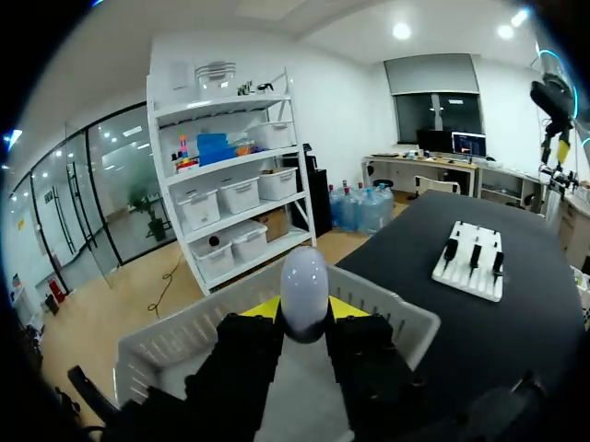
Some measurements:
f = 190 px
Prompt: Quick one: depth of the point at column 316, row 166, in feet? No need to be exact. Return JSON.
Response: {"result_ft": 7}

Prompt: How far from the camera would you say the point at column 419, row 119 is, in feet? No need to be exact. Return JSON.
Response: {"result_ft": 8}

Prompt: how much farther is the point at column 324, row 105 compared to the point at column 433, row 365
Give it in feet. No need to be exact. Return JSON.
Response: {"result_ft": 7}

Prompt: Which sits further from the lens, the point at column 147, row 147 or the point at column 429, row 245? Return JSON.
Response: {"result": "point at column 147, row 147"}

